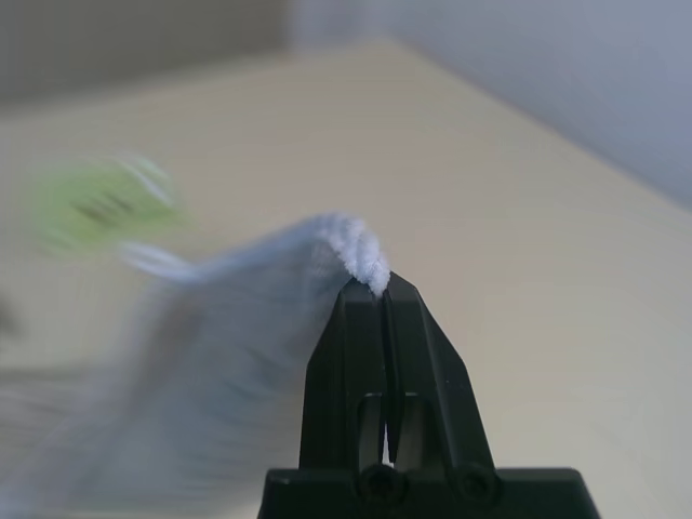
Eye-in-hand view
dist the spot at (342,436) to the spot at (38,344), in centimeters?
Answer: 44.3 centimeters
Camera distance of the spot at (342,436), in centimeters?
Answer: 7.8 centimeters
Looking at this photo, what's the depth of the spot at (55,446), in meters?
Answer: 0.334 meters
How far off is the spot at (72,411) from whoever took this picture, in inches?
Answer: 14.1 inches
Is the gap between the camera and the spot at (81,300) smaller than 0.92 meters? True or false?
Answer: true
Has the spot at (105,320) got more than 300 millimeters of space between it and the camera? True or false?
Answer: true
